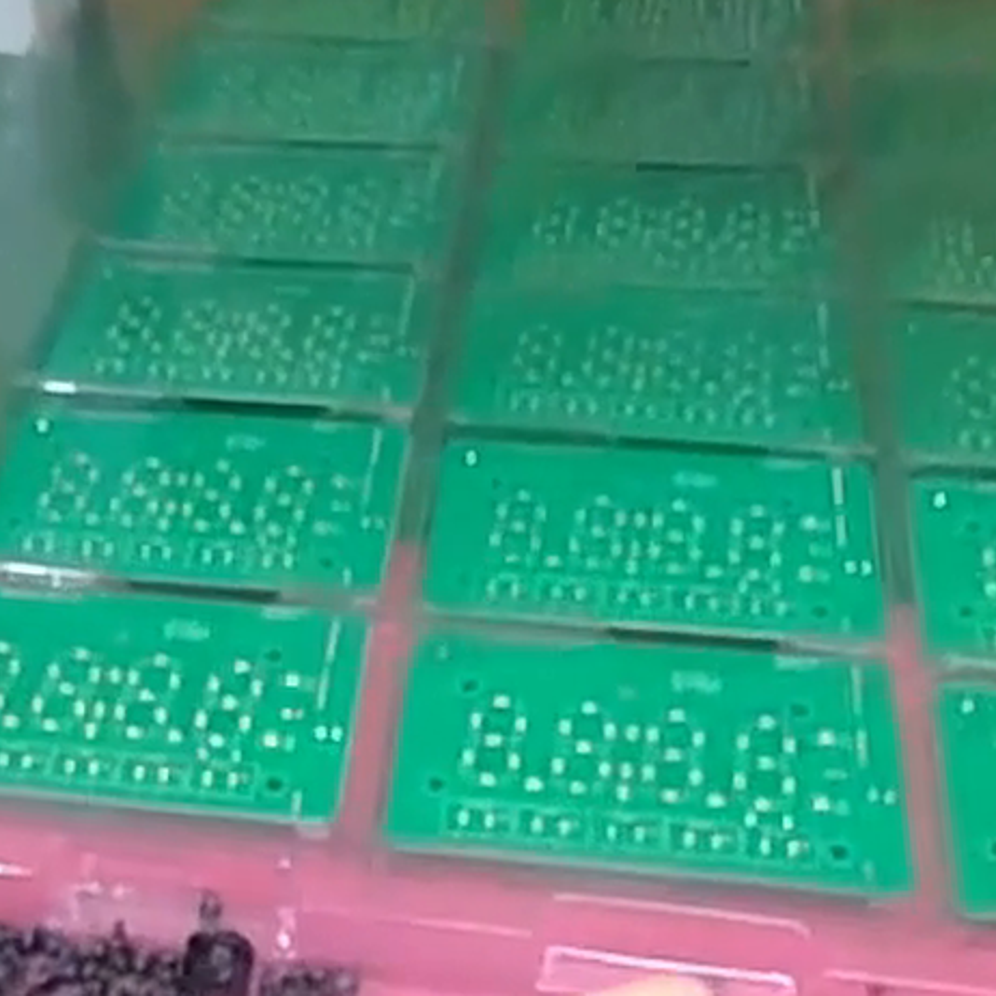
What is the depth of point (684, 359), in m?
0.46
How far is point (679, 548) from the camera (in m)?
0.41
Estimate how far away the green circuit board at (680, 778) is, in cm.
36.6
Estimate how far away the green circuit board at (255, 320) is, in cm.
48.4
